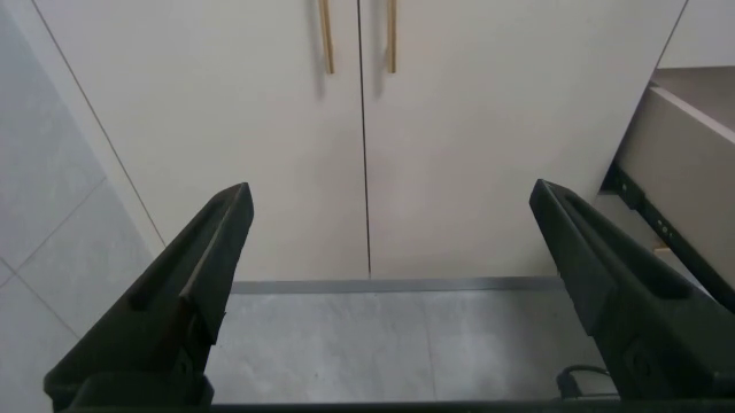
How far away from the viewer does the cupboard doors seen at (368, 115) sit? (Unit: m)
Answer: 0.537
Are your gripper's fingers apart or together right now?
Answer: Apart; the gripper is open.
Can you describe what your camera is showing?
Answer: Two pale cupboard doors with gold-coloured vertical handles stand above a grey tiled floor, with an open drawer on the right and dark gripper fingers in the foreground.
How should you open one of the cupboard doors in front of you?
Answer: Grip its handle and pull gently.
